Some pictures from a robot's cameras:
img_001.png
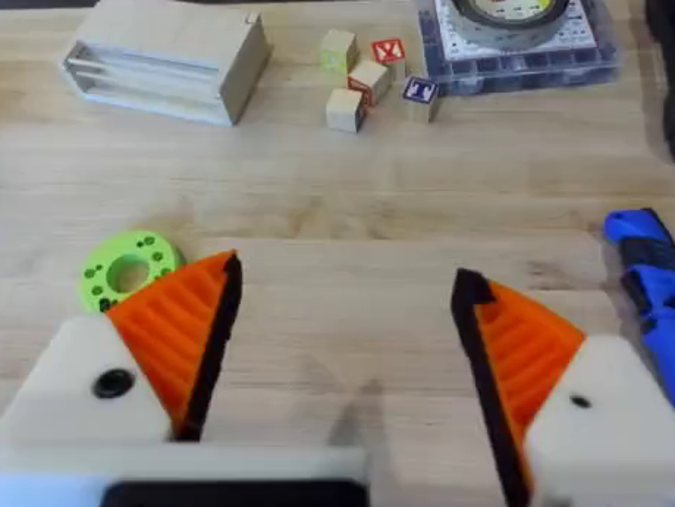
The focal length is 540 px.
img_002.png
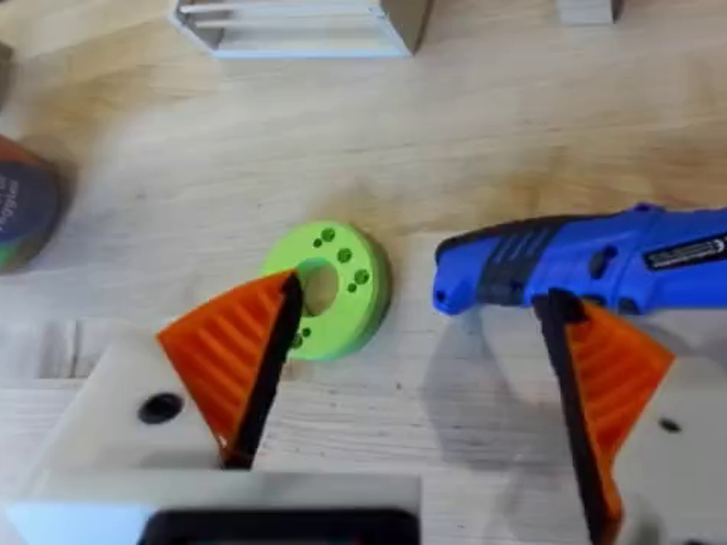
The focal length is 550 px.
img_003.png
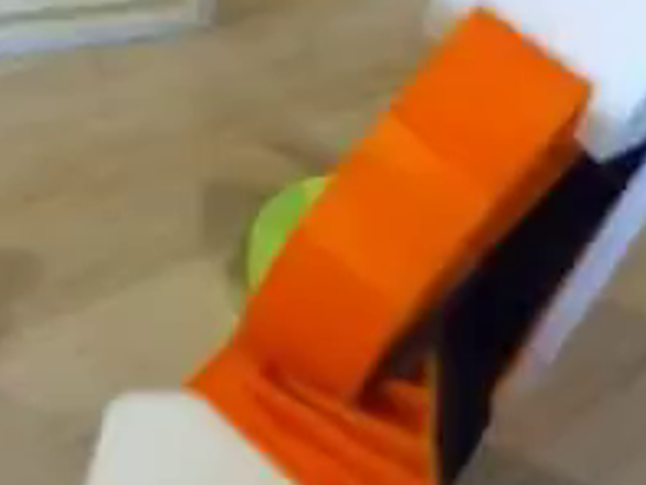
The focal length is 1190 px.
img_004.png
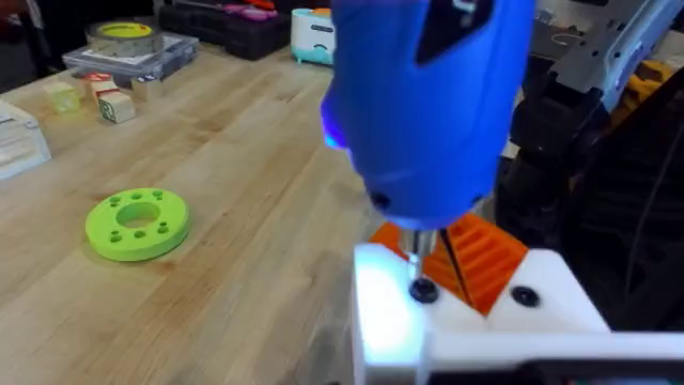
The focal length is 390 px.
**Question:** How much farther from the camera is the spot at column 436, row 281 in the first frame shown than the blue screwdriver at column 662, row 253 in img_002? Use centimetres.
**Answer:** 22.5

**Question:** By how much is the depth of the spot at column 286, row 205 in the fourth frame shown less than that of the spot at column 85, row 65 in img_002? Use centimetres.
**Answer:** 10.8

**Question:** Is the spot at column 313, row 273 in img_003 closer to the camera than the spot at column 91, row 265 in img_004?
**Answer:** yep

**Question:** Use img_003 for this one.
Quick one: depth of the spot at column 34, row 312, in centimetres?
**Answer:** 40.2

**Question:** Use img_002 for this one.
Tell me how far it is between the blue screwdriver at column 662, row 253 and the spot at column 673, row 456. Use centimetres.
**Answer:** 13.7

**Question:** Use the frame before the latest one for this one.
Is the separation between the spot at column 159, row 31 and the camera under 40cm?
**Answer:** nope

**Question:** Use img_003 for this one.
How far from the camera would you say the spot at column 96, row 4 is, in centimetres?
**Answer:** 54.4

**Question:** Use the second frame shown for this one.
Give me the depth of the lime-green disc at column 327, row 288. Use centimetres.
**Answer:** 35.7

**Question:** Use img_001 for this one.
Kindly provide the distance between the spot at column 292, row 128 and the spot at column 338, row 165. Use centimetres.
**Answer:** 6.7

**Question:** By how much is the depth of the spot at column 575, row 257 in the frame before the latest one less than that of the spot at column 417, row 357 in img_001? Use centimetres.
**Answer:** 23.8

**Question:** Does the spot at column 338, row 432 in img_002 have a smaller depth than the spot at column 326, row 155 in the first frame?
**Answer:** yep

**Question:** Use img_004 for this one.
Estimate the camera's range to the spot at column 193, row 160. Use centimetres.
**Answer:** 48.1

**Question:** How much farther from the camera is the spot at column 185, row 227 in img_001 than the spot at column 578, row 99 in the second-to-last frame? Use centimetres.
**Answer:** 35.2

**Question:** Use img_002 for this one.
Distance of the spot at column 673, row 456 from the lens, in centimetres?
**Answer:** 12.7

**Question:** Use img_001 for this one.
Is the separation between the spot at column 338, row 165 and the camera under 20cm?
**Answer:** nope

